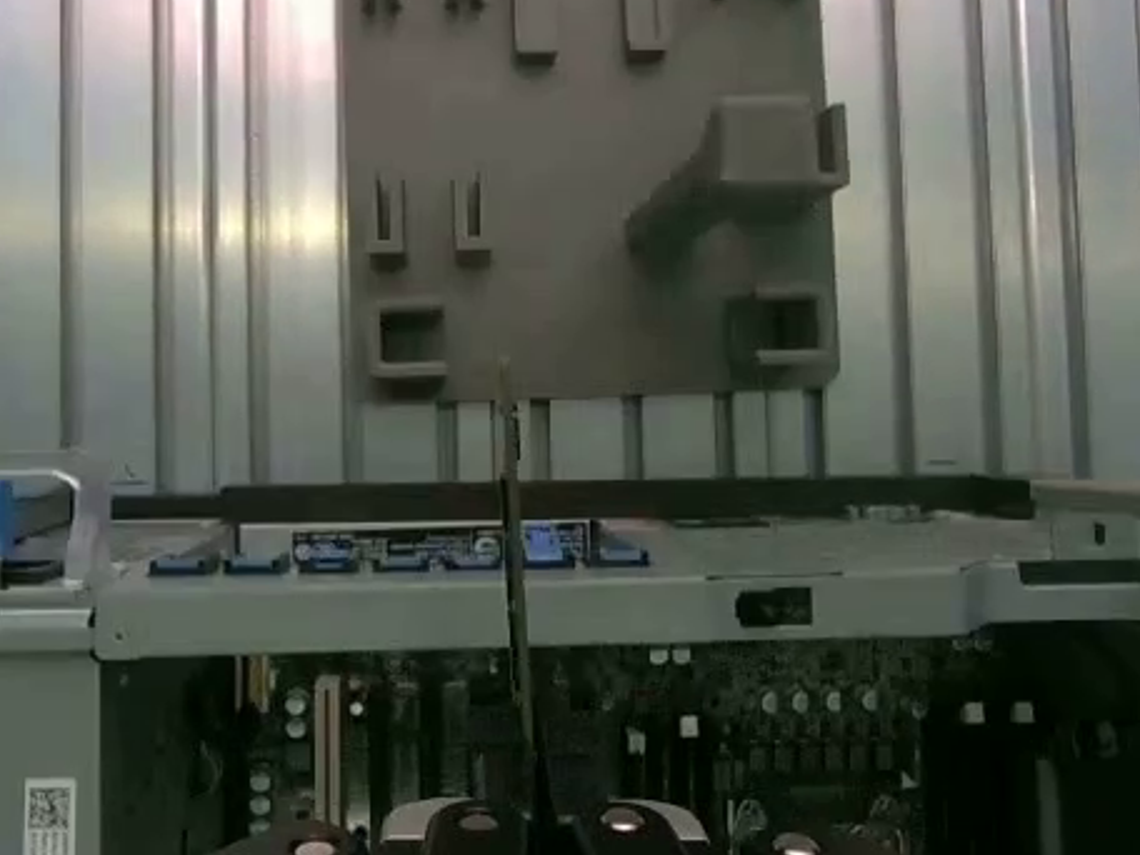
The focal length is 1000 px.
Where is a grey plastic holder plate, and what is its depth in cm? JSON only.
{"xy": [596, 158], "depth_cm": 42.0}
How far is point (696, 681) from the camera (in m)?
0.400
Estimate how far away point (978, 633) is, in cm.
40.0
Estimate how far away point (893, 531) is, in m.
0.340
